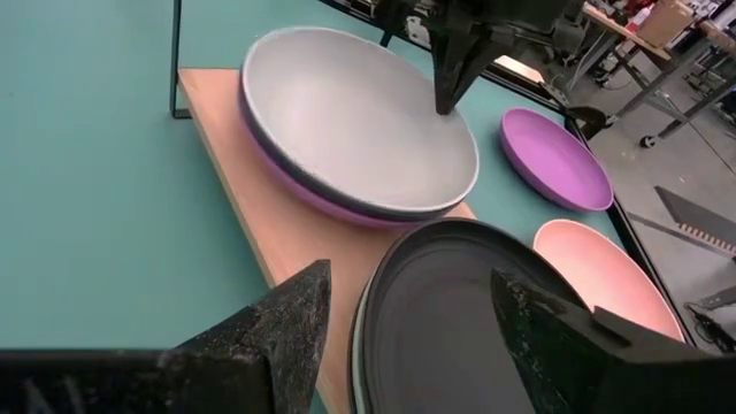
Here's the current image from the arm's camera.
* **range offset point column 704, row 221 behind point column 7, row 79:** 256 cm.
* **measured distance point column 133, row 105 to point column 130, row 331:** 19 cm.
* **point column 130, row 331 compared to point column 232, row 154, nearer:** Point column 130, row 331.
